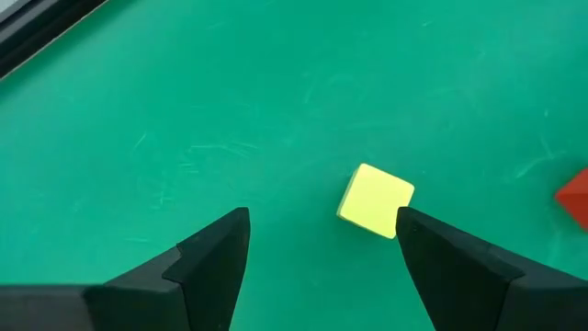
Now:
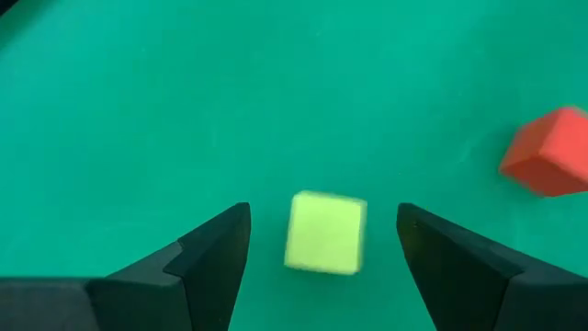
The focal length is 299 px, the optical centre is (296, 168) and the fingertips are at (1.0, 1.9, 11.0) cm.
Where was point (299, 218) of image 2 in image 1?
[356, 183]
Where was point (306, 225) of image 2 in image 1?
[360, 191]
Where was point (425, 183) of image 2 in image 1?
[475, 187]
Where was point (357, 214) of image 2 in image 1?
[405, 194]
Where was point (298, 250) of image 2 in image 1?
[349, 208]
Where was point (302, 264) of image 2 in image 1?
[351, 220]
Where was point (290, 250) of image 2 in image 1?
[343, 207]
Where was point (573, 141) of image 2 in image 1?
out of view
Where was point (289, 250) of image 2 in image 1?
[342, 206]
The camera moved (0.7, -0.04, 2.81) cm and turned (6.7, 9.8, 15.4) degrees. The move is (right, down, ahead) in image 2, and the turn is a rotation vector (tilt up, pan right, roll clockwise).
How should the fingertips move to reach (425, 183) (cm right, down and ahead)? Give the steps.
Match in image 1: (475, 187)
Lens distortion: small
Without the rotation = (475, 187) rotated by (-6.7, -9.8, -15.4) degrees = (416, 181)
Shift in x = 416 − 425 = -9 px, too small to triangulate
Estimated depth ≈ 16.1 cm
Right of the camera = (x − centre x) × depth / focal length = (425 − 296) × 16.1 / 299 = 6.9 cm
Down from the camera = (y − centre y) × depth / focal length = (183 − 168) × 16.1 / 299 = 0.8 cm
Offset = (right, down, depth) − fingertips = (6.9, 0.8, 16.1) − (1.0, 1.9, 11.0) = (5.9, -1.1, 5.1) cm
Between the fingers? no
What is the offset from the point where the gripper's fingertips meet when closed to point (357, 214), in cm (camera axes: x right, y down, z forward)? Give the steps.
Match in image 1: (405, 194)
Lens distortion: small
Without the rotation = (405, 194) rotated by (-6.7, -9.8, -15.4) degrees = (359, 205)
Shift in y = 205 − 214 = -9 px, too small to triangulate
Estimated depth ≈ 12.6 cm
Right of the camera = (x − centre x) × depth / focal length = (357 − 296) × 12.6 / 299 = 2.6 cm
Down from the camera = (y − centre y) × depth / focal length = (214 − 168) × 12.6 / 299 = 1.9 cm
Offset = (right, down, depth) − fingertips = (2.6, 1.9, 12.6) − (1.0, 1.9, 11.0) = (1.6, 0.0, 1.6) cm
Between the fingers? no
